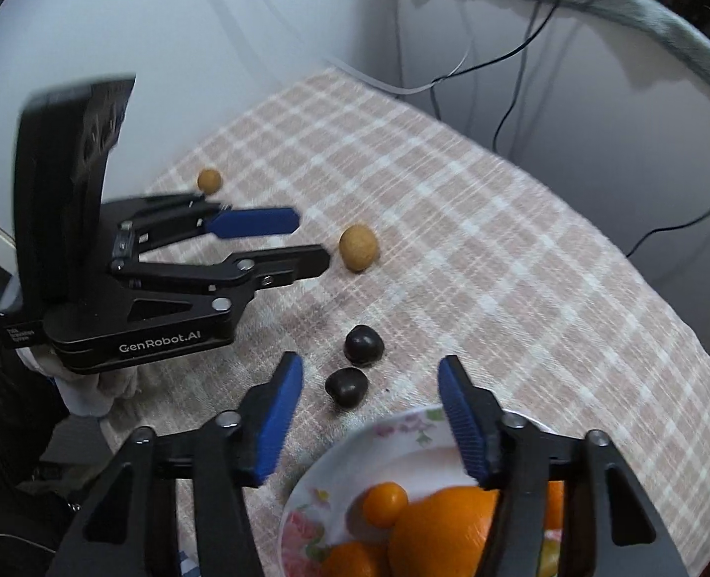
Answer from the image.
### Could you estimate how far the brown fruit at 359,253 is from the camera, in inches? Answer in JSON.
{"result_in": 7.9}

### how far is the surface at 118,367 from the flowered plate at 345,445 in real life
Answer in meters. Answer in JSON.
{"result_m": 0.112}

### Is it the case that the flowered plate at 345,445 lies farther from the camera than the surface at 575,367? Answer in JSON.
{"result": false}

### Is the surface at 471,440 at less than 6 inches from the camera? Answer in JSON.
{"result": true}

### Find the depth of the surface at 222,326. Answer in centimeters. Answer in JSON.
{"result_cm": 10.5}

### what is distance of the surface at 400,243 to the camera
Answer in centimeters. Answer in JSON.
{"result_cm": 22.1}

